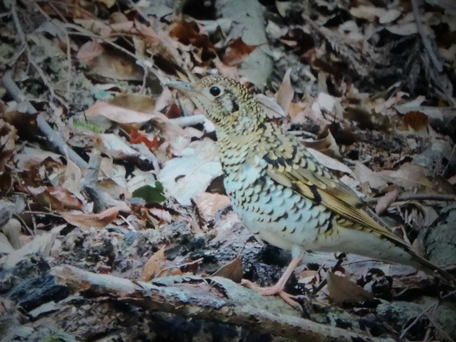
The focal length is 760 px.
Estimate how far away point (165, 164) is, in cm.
63.0
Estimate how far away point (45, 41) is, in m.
0.614
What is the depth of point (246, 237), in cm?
61.6
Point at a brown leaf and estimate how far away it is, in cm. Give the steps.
Pixel: (124, 113)
Opposite edges: (87, 109), (168, 120)
Size in the image = √((168 - 87)² + (120 - 109)²) = 82 px
Actual size ≈ 6.9 cm
Depth = focal length × actual size / size in the image = 760 × 6.9 / 82 = 64.0 cm
